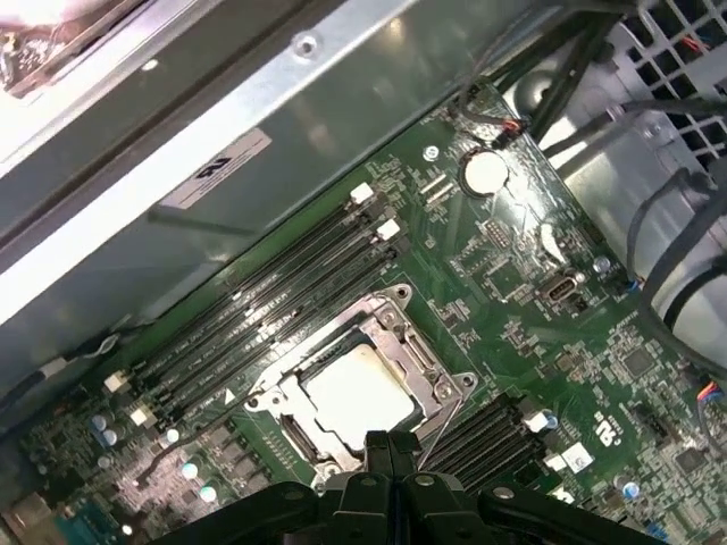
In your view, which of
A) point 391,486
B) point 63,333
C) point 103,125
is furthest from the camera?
point 63,333

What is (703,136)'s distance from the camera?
0.703 feet

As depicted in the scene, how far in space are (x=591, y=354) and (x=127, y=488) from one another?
0.253m

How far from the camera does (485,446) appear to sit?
0.751 feet

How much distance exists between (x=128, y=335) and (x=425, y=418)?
0.155 metres

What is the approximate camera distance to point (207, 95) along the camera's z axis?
0.243ft

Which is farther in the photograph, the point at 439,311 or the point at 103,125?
the point at 439,311

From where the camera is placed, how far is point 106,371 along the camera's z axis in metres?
0.233

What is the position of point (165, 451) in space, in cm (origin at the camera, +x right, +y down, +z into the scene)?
(-10.3, 9.0, 23.4)

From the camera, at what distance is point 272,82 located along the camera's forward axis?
0.074 meters

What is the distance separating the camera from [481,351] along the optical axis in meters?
0.229

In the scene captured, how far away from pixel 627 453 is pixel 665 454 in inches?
0.77

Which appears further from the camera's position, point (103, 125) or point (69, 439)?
point (69, 439)

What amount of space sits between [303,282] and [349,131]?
87 mm

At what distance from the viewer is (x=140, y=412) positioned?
8.46 inches

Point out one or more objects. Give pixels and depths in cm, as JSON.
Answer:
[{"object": "motherboard", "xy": [511, 283], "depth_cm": 22.7}, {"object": "socket", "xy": [418, 353], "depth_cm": 22.4}, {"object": "cpu", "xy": [354, 390], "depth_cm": 22.3}]

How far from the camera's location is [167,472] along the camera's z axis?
236 mm

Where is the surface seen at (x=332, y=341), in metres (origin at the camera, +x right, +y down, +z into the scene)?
(-0.015, 0.031, 0.225)
